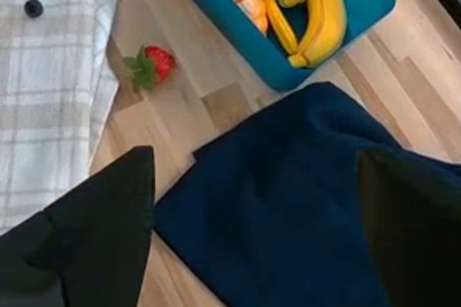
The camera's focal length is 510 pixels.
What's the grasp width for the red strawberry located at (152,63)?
roughly 37 millimeters
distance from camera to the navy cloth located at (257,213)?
roughly 404 millimeters
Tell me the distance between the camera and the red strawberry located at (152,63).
roughly 419 millimeters
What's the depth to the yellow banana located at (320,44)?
roughly 450 millimeters
